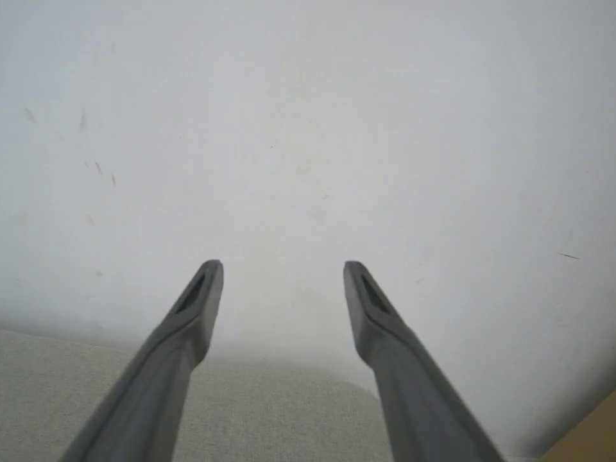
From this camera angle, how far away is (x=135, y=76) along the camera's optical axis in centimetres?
33.7

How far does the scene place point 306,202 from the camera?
0.423 m

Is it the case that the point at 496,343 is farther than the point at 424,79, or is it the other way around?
the point at 496,343

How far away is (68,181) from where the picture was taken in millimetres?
378

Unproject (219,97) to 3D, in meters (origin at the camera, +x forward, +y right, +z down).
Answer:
(0.356, -0.101, -0.153)

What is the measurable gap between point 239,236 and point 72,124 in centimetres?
24.2

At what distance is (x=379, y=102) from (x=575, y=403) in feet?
2.365

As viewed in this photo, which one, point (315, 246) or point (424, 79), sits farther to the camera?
point (315, 246)

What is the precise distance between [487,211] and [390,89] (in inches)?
8.56

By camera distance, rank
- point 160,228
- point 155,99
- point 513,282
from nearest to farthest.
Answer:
point 155,99, point 160,228, point 513,282

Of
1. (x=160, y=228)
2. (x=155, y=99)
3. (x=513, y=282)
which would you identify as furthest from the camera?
(x=513, y=282)

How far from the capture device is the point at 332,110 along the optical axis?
372 millimetres

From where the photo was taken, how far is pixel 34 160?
1.187 ft

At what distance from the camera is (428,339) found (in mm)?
540

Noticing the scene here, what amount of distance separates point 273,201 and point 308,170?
0.062 m

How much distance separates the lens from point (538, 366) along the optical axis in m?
0.590

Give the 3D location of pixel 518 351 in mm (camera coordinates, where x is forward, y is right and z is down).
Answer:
(569, 366, 209)

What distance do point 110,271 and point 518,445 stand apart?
0.874 metres

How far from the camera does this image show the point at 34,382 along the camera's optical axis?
0.316 metres

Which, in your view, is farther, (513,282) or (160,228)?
(513,282)

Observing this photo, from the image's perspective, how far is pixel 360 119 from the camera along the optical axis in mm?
379

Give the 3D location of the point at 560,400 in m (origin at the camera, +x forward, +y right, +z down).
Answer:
(0.636, 0.494, 0.331)

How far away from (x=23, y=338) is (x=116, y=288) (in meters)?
0.124
